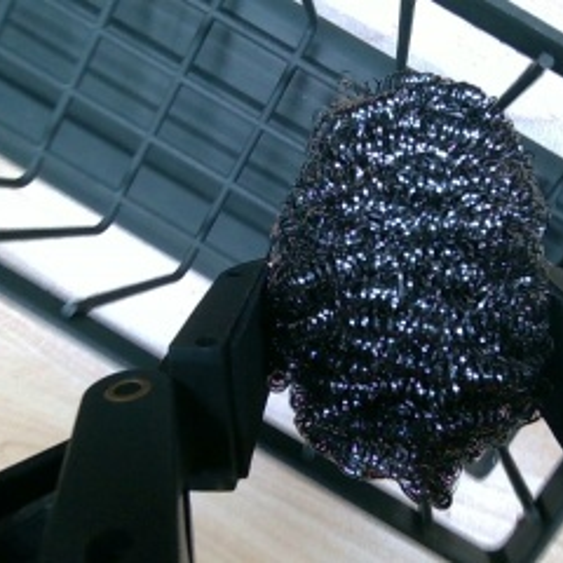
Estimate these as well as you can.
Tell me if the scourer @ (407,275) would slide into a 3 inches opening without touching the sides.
yes

